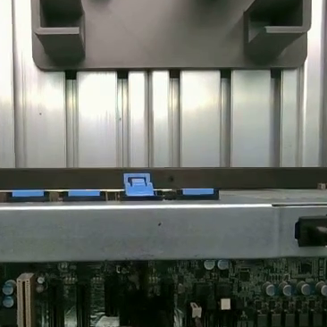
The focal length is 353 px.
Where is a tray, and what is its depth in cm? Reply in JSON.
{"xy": [170, 26], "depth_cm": 26.4}
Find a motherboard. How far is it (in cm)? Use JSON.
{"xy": [245, 290], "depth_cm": 26.1}
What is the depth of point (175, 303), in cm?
25.9
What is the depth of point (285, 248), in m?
0.108
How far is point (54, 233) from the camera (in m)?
0.105
